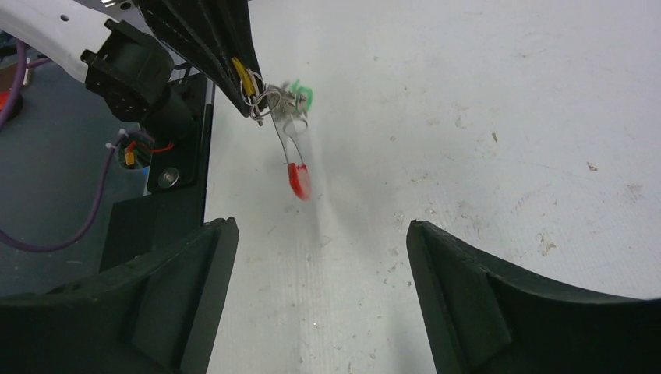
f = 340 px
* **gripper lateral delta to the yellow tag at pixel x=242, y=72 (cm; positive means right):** -4.4
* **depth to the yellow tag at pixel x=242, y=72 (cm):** 18.4
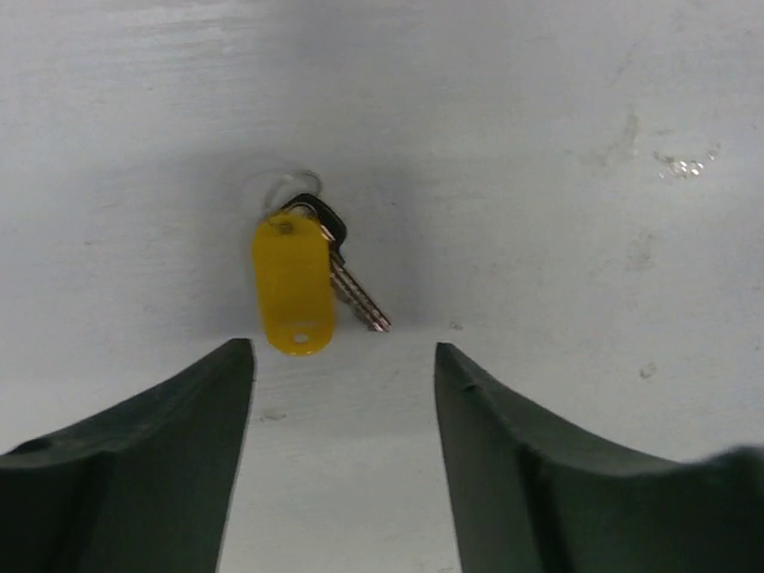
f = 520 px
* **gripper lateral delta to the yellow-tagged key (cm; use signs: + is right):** -1.5
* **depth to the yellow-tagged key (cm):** 14.5
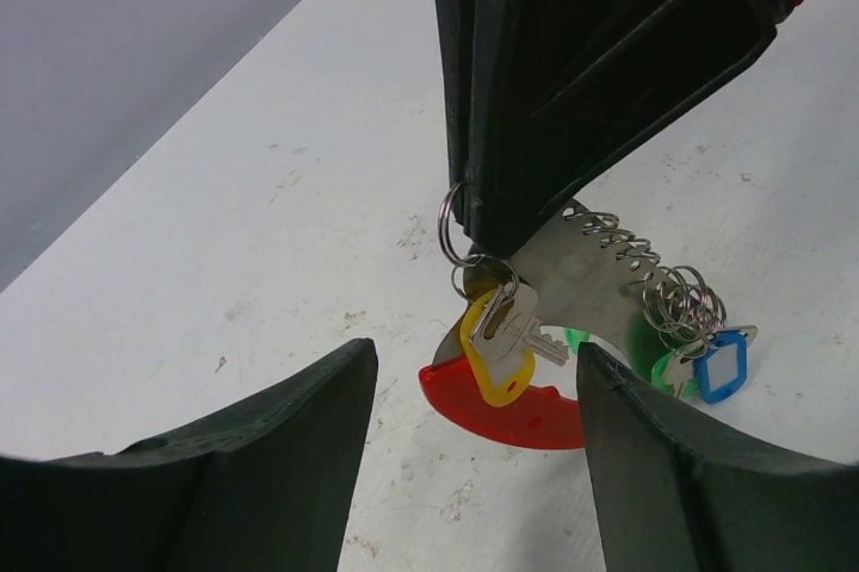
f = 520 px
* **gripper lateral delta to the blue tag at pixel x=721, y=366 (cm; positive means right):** +10.2
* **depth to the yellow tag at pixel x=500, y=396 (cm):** 17.0
